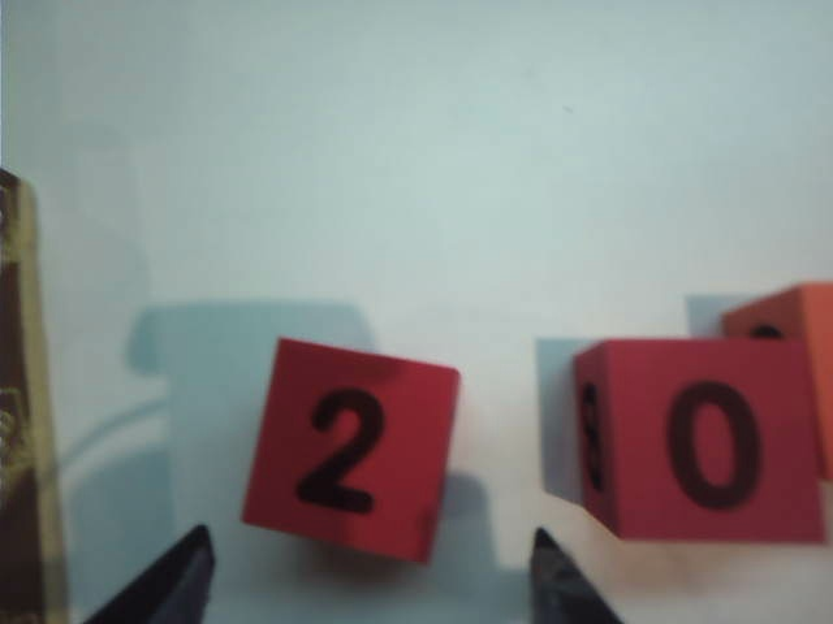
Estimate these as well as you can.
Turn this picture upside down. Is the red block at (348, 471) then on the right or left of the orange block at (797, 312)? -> right
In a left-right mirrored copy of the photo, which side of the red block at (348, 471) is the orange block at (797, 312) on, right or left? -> left
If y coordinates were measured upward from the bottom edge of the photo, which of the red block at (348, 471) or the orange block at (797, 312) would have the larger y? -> the orange block
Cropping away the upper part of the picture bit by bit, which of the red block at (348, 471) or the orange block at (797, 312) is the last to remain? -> the red block
